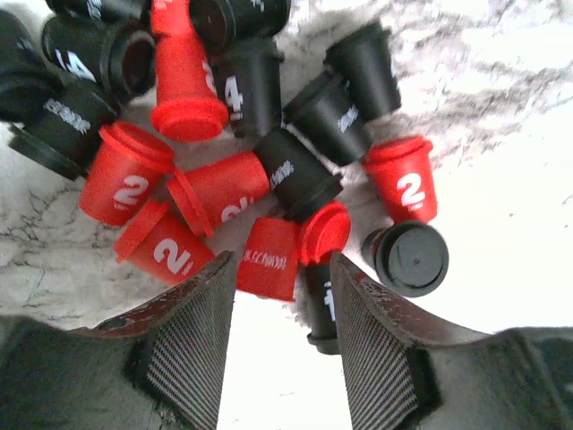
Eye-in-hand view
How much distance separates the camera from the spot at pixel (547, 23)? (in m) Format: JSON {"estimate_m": 0.211}
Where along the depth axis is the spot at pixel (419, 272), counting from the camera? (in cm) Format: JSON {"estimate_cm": 16.3}
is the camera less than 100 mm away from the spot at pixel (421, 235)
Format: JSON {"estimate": false}
